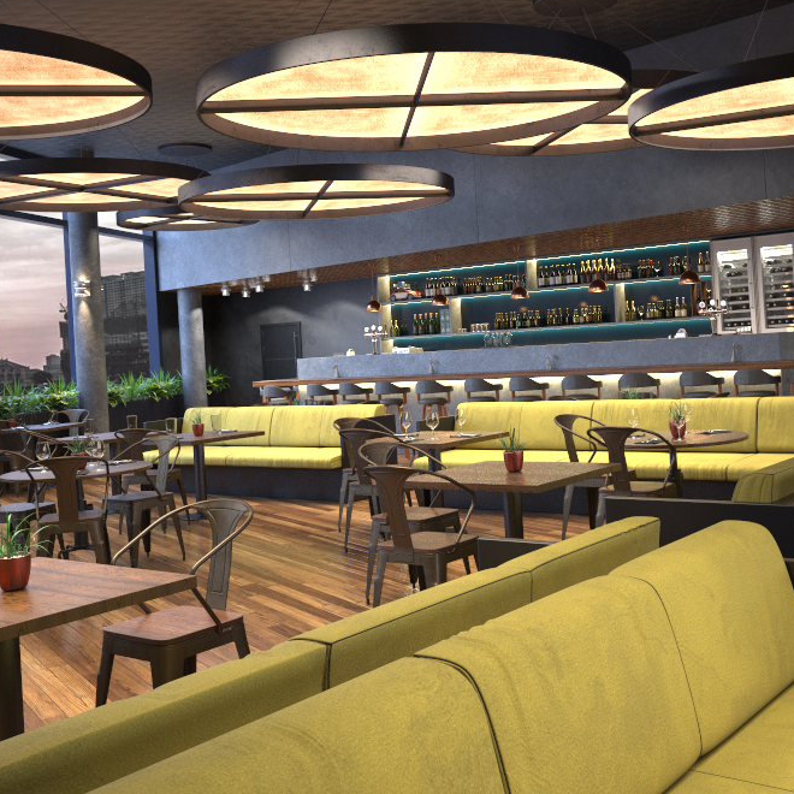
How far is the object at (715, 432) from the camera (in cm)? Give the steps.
Edges: (696, 432), (733, 431)
Physical span ≈ 25.5 cm
Apparent span = √((733 - 696)² + (432 - 431)²) = 37 px
Focal length ≈ 1070 px
Depth = focal length · physical span / apparent span = 1070 · 25.5 / 37 = 737.4 cm
